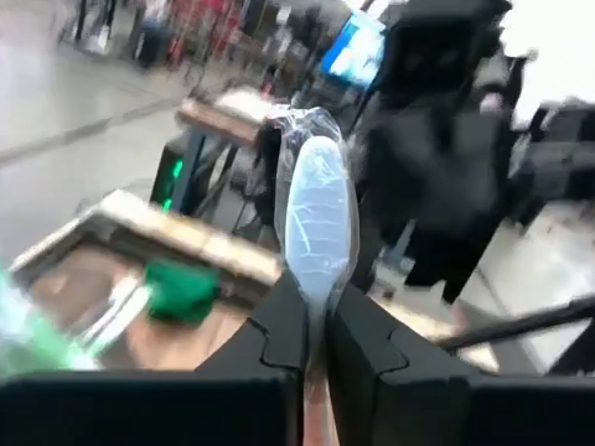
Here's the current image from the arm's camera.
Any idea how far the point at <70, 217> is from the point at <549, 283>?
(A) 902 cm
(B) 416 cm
(B) 416 cm
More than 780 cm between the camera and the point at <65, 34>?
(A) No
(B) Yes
(A) No
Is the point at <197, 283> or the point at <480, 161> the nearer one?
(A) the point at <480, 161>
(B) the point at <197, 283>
(A) the point at <480, 161>
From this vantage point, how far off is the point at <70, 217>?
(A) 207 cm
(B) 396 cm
(A) 207 cm
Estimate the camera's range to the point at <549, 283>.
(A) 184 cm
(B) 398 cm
(B) 398 cm
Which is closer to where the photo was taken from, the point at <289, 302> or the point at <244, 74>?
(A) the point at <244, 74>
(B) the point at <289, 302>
(B) the point at <289, 302>
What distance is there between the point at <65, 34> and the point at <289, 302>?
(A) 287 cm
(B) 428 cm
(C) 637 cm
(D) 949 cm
(C) 637 cm
